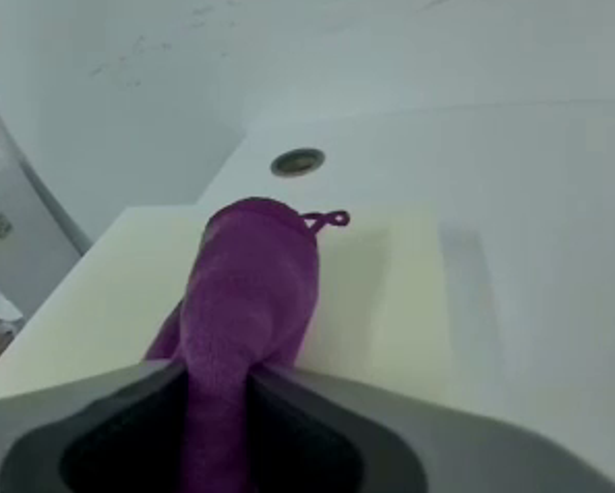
the depth at the purple cloth at (x=239, y=369)? No need to be exact. Reply in plain English.
Measured from the camera, the purple cloth at (x=239, y=369) is 10 centimetres away.
the depth at the surface at (x=309, y=423)? No need to be exact. Reply in plain English.
Measured from the camera, the surface at (x=309, y=423) is 8 centimetres away.
the depth at the surface at (x=174, y=270)? No need to be exact. Reply in plain English.
Measured from the camera, the surface at (x=174, y=270) is 19 centimetres away.
the depth at the pale yellow flat board at (x=104, y=286)? No need to be exact. Reply in plain English.
Measured from the camera, the pale yellow flat board at (x=104, y=286) is 18 centimetres away.
